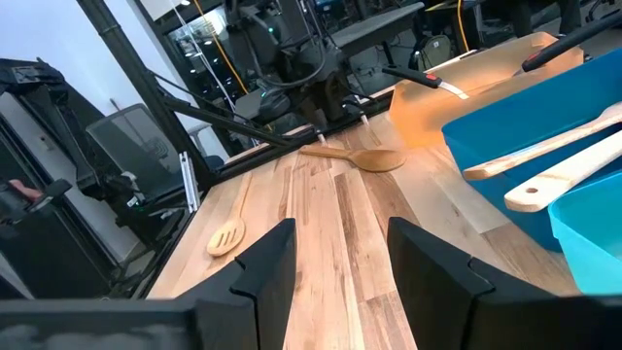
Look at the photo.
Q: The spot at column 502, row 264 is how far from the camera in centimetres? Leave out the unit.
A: 26
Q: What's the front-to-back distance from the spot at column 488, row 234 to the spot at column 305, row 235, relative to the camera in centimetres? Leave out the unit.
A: 13
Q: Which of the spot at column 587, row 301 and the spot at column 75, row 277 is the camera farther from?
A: spot at column 75, row 277
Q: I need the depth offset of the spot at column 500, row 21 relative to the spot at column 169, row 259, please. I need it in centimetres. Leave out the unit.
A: 219
